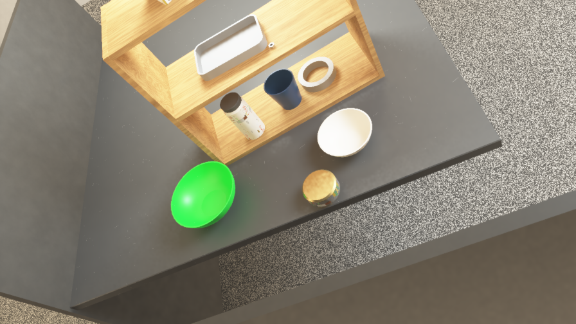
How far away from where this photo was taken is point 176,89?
1085mm

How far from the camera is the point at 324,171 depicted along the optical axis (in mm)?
1012

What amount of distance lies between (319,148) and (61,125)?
0.903 metres

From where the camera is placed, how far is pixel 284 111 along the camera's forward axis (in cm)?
119.6

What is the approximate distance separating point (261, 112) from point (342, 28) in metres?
0.352

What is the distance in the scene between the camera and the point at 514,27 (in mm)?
2016

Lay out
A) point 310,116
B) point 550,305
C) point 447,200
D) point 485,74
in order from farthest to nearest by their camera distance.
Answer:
point 485,74 > point 447,200 > point 310,116 > point 550,305

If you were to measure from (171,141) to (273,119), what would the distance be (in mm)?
366

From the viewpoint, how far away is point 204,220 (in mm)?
1130

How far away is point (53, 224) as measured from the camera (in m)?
1.250

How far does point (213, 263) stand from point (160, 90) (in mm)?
1165

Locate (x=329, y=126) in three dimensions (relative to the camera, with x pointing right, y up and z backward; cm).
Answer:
(10.3, 8.7, -108.4)

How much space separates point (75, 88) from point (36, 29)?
0.754 feet

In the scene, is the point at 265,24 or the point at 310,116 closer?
the point at 265,24

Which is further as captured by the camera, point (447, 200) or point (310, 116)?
point (447, 200)

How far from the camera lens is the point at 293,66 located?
127.3 centimetres

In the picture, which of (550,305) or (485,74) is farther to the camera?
(485,74)

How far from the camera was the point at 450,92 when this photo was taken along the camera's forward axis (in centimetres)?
101.5

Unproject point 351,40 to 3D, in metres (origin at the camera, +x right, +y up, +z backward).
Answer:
(0.178, 0.341, -1.224)

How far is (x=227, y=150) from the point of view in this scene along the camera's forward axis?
121.4 cm

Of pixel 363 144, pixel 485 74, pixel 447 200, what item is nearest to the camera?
pixel 363 144

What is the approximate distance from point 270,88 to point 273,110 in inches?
2.68

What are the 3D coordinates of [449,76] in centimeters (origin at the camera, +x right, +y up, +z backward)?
(38.6, 20.3, -103.9)
